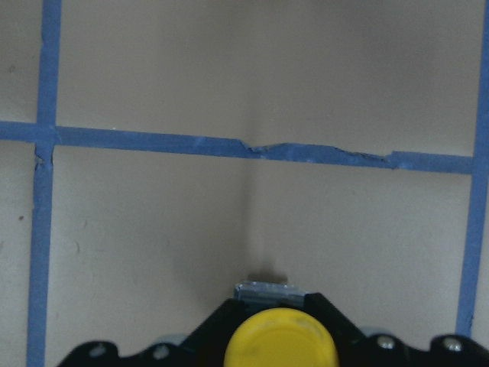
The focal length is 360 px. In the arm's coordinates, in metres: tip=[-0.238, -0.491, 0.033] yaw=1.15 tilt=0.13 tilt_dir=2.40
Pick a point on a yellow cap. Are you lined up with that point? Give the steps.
Yellow cap: pixel (282, 342)
Going straight down, the gripper lands at: (272, 311)
Gap right in the picture ≈ -0.001 m
Gap up in the picture ≈ 0.003 m
Picture right, in the arm's axes = (cos(yaw), sin(yaw)) = (cos(1.15), sin(1.15)) = (0.408, 0.913)
Picture up, in the arm's axes = (-sin(yaw), cos(yaw)) = (-0.913, 0.408)
Move = gap right × picture right + gap up × picture up = -0.001 × (0.408, 0.913) + 0.003 × (-0.913, 0.408) = (-0.003, 0.000) m
Target = tip + move = (-0.238, -0.491) + (-0.003, 0.000) = (-0.241, -0.491) m
Distance to move = √((-0.003)² + 0.000²) = 0.003 m
Lined up (within 0.02 m)? 0.003 < 0.02, so yes
